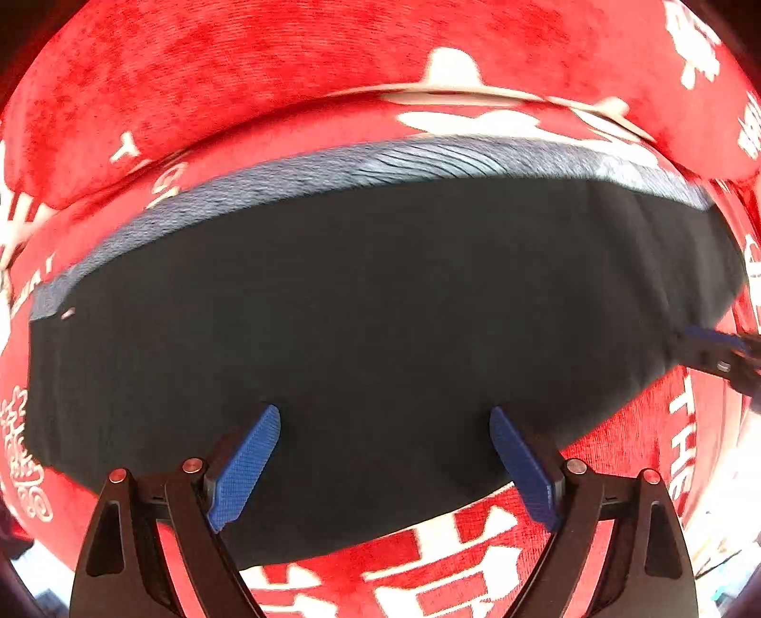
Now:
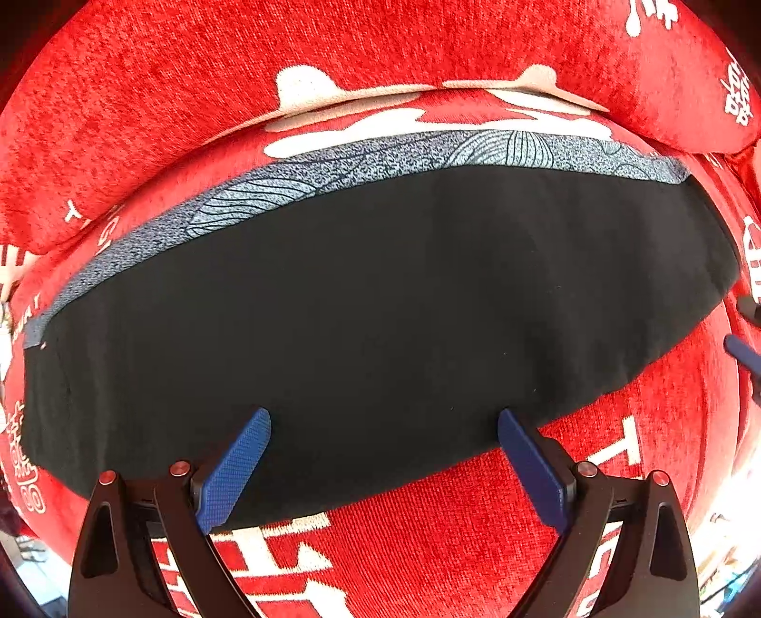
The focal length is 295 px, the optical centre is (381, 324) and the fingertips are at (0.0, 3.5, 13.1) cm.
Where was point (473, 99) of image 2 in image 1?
[562, 114]
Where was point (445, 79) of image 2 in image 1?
[552, 95]
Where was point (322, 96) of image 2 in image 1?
[462, 82]
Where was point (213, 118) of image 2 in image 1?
[357, 70]
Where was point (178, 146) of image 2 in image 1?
[307, 88]
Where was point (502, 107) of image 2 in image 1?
[584, 126]
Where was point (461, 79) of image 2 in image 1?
[563, 97]
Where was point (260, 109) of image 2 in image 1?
[407, 77]
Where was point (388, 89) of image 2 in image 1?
[511, 92]
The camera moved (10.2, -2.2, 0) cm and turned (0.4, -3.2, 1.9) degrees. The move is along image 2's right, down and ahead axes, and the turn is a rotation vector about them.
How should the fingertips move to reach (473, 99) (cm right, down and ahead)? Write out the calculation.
Same point in image 1: (562, 114)
Lens distortion: too large to triangulate
Depth: about 17.4 cm
Right of the camera: about 7.2 cm
Down from the camera: about -17.8 cm
Offset = (right, down, depth) - fingertips = (7.2, -17.8, 17.4) - (0.0, 3.5, 13.1) = (7.2, -21.3, 4.3) cm
Is that point where the fingertips would close? no
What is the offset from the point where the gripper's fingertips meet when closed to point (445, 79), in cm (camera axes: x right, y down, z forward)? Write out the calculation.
Same point in image 1: (552, 95)
Lens distortion: too large to triangulate
Depth: about 15.5 cm
Right of the camera: about 4.7 cm
Down from the camera: about -17.9 cm
Offset = (right, down, depth) - fingertips = (4.7, -17.9, 15.5) - (0.0, 3.5, 13.1) = (4.7, -21.4, 2.4) cm
Is that point where the fingertips would close? no
